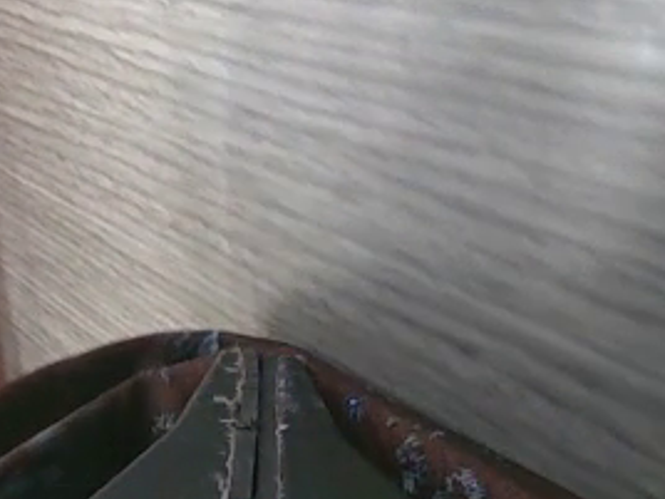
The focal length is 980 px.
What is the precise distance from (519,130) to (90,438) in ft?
0.224

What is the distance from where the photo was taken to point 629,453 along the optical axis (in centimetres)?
10.6

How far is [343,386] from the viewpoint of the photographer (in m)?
0.138

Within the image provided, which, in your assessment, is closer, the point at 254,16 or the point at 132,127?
the point at 254,16

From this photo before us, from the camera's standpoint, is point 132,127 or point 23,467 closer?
point 23,467

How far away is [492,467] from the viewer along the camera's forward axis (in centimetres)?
11.7

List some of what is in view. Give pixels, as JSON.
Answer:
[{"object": "tie", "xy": [425, 463]}]

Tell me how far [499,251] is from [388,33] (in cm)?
3.0

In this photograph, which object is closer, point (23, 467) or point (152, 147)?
point (23, 467)

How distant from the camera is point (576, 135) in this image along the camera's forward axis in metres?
0.101

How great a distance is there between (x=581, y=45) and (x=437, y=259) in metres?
0.034

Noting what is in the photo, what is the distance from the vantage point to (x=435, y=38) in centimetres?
11.3

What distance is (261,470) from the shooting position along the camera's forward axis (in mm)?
99

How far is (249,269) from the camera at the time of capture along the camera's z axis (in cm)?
15.7

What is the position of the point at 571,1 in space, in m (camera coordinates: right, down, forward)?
(0.023, -0.024, 0.097)

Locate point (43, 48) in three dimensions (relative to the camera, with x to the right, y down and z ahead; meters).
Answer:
(-0.059, -0.041, 0.196)

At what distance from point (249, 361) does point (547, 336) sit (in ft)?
0.161

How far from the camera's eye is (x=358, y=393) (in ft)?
0.446
